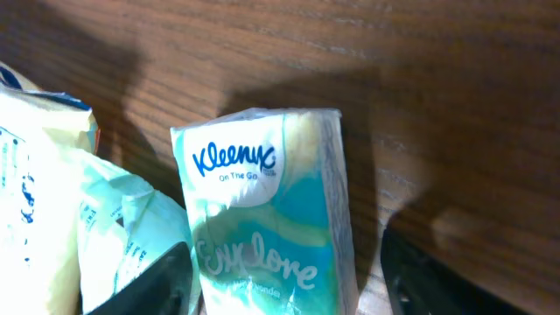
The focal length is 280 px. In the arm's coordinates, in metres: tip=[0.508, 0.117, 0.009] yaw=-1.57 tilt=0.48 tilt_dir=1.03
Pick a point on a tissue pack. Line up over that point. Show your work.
Tissue pack: pixel (271, 210)
Spot straight below the gripper: (276, 260)
Offset right in the image ≈ 0.004 m
Offset up in the image ≈ 0.023 m
Image right, in the arm's axes = (cos(yaw), sin(yaw)) = (cos(-1.57), sin(-1.57)) = (0.001, -1.000)
Image up, in the arm's axes = (-sin(yaw), cos(yaw)) = (1.000, 0.001)
Move = offset right * image right + offset up * image up = 0.004 * (0.001, -1.000) + 0.023 * (1.000, 0.001) = (0.023, -0.004) m
Goal = tip + move = (0.508, 0.117) + (0.023, -0.004) = (0.531, 0.113) m
Distance to move = sqrt(0.023^2 + (-0.004)^2) = 0.023 m
Lined up before moving (within 0.02 m)? 0.023 >= 0.02, so no
